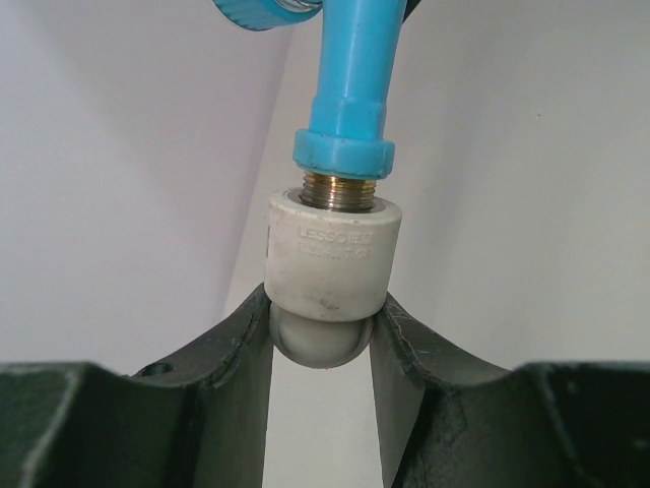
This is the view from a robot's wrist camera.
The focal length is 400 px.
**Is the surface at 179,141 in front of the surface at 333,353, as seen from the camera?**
No.

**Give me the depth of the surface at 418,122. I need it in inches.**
18.3 in.

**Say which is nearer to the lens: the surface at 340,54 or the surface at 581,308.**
The surface at 340,54.

